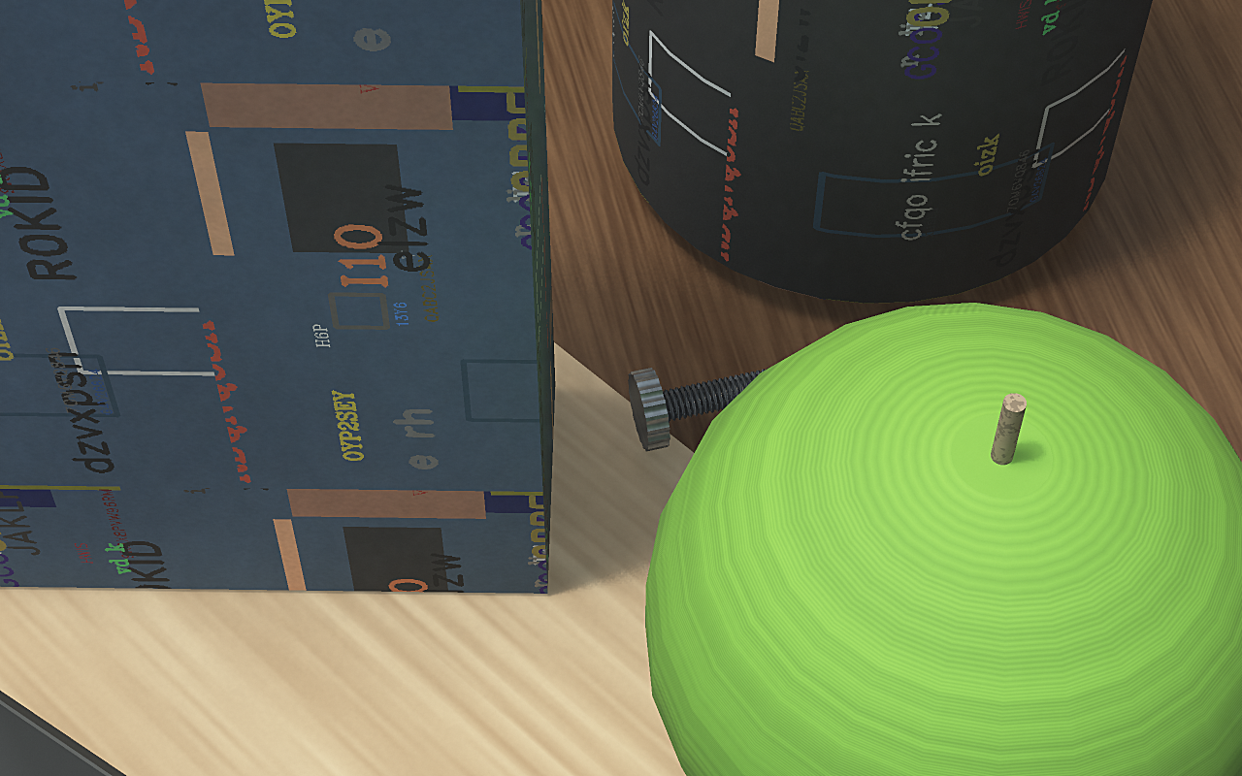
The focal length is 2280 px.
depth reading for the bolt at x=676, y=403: 0.336 meters.
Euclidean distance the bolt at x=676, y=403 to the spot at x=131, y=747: 0.092 meters.
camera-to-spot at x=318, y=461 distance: 0.298 meters.
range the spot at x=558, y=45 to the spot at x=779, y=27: 0.089 meters.
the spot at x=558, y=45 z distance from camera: 0.390 meters.
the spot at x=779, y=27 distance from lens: 0.308 meters.
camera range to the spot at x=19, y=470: 0.301 meters.
